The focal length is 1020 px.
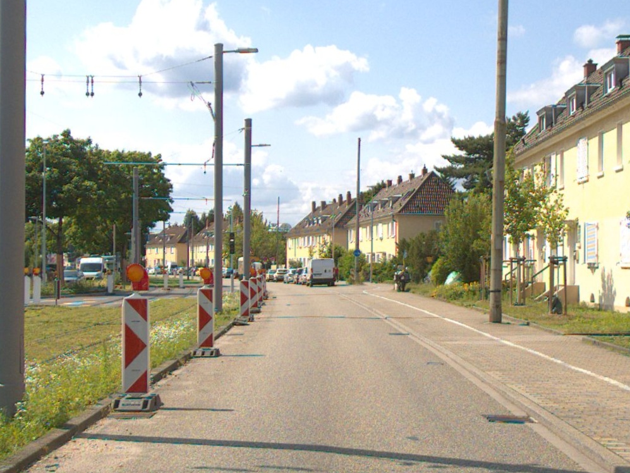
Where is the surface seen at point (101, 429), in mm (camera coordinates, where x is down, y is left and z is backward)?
(1713, 1990, -9532)

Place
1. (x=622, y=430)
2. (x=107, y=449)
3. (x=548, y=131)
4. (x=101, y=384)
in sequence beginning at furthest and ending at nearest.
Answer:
(x=548, y=131) > (x=101, y=384) > (x=622, y=430) > (x=107, y=449)

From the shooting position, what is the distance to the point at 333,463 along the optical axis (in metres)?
7.66

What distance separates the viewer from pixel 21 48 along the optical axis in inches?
384

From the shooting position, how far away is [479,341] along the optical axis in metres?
20.1

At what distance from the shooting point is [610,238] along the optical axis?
108 feet

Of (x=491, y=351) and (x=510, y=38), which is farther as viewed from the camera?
(x=510, y=38)

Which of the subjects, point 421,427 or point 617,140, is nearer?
point 421,427

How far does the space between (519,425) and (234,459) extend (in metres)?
3.24

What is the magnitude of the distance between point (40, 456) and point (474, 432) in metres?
3.86

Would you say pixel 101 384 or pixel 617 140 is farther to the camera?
pixel 617 140

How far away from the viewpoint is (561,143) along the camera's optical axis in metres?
39.8

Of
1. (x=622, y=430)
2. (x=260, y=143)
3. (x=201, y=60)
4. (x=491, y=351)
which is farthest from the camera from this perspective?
(x=260, y=143)

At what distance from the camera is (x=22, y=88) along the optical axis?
9747mm

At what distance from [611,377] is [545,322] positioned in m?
12.0

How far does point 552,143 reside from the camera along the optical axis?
41.5 metres

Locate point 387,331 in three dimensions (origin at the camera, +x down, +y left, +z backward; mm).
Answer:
(2126, -1694, -23980)

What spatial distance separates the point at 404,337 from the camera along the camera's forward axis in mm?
21310

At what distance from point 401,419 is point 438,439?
4.14 ft

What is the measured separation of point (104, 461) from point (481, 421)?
385 cm

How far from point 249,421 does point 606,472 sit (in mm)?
3613

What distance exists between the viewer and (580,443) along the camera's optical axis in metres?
8.93

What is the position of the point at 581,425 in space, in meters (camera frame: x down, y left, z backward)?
(1.68, -2.49, -9.40)
